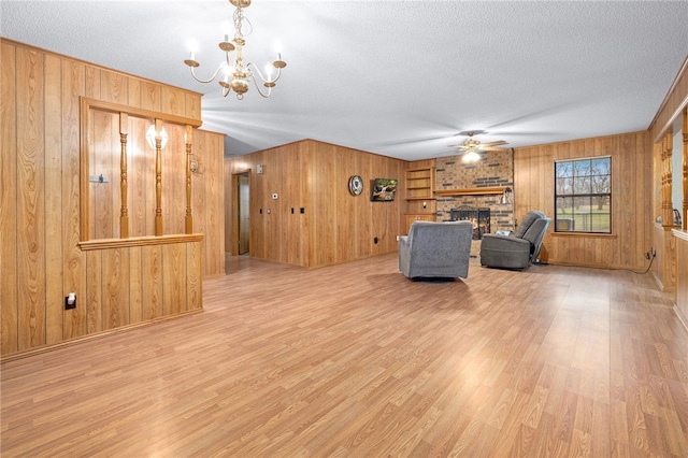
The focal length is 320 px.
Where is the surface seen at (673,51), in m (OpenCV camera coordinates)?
(2.84, -1.54, 2.73)

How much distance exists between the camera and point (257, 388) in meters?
1.96

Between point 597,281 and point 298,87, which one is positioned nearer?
point 298,87

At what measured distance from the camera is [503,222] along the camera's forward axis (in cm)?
721

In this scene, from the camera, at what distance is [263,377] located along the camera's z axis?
208 centimetres

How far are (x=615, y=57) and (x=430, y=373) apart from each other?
10.5ft

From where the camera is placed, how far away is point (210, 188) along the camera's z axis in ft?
18.1

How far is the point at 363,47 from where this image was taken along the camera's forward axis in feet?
8.74

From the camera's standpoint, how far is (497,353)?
2.39 meters

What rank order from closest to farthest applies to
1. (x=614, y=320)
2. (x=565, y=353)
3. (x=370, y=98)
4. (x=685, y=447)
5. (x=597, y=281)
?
(x=685, y=447) → (x=565, y=353) → (x=614, y=320) → (x=370, y=98) → (x=597, y=281)

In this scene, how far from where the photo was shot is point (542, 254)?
6.57 m

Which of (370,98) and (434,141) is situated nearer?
(370,98)

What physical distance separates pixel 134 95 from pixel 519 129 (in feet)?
18.2

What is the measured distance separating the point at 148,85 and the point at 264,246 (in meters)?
4.39

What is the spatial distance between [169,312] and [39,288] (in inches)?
41.3

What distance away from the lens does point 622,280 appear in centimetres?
482

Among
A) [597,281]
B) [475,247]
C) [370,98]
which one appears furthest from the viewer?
[475,247]

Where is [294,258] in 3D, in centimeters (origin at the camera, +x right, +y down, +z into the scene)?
(-103, 61, 649)

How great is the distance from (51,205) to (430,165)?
7.67 m

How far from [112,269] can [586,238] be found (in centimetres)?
761

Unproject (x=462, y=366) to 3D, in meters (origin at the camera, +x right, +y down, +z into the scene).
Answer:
(0.83, 0.95, 2.20)

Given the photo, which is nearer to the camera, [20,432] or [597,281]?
[20,432]

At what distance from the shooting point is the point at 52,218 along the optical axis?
8.82 feet
